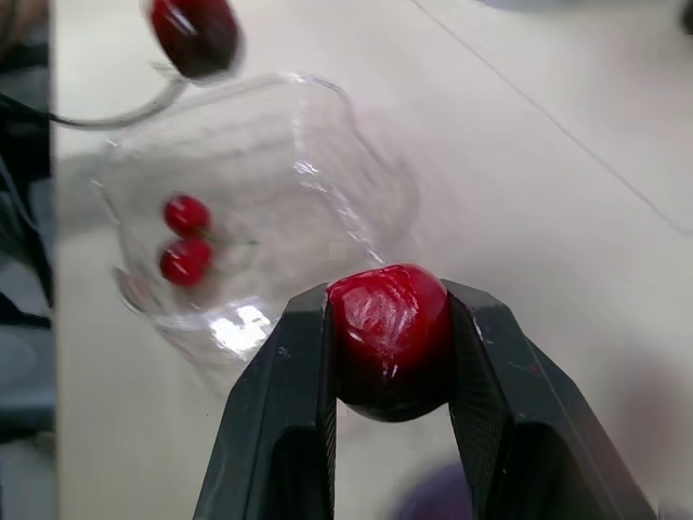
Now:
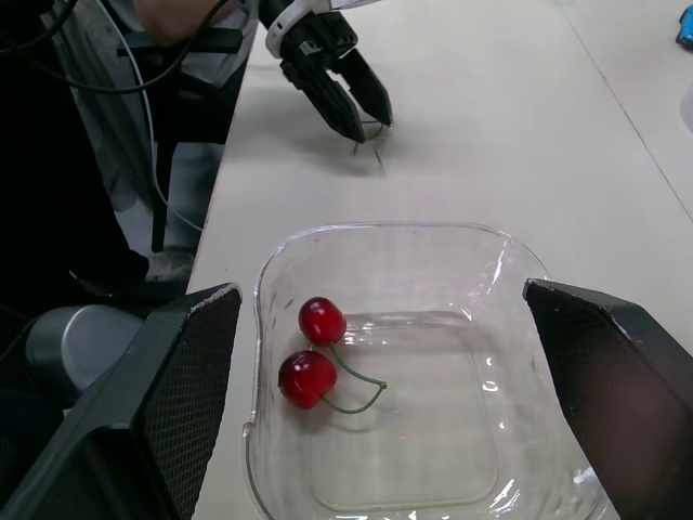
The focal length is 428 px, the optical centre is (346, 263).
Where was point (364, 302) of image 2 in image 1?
[222, 196]
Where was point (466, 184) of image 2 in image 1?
[285, 85]
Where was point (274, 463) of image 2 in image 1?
[180, 334]
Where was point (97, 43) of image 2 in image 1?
out of view
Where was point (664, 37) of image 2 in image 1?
out of view
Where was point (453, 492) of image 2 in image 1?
hidden
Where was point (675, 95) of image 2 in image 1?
out of view
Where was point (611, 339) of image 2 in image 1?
on the gripper
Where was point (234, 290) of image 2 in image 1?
on the gripper
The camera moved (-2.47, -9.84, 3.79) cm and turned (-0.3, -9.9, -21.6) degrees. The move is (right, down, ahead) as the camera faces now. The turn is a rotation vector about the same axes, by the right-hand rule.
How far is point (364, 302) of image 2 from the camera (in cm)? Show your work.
Same point in image 1: (222, 196)
Lens distortion: small
Without the rotation = (222, 196) rotated by (0.3, 9.9, 21.6) degrees = (330, 169)
Parallax in y = 169 − 302 = -133 px
Pixels from centre = 169 − 263 = -94 px
Depth = (focal length × move down − pixels from centre × move ahead) ÷ parallax = (428 × (-9.84) − (-94) × 3.79) ÷ (-133) = (-4211.52 − (-356.26)) ÷ (-133) = -3855.26 ÷ (-133) = 29.0 cm
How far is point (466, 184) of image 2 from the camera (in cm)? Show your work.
Same point in image 1: (285, 85)
Lens distortion: small
Without the rotation = (285, 85) rotated by (0.3, 9.9, 21.6) degrees = (428, 86)
Parallax in y = 86 − 184 = -98 px
Pixels from centre = 86 − 263 = -177 px
Depth = (focal length × move down − pixels from centre × move ahead) ÷ parallax = (428 × (-9.84) − (-177) × 3.79) ÷ (-98) = (-4211.52 − (-670.83)) ÷ (-98) = -3540.69 ÷ (-98) = 36.1 cm
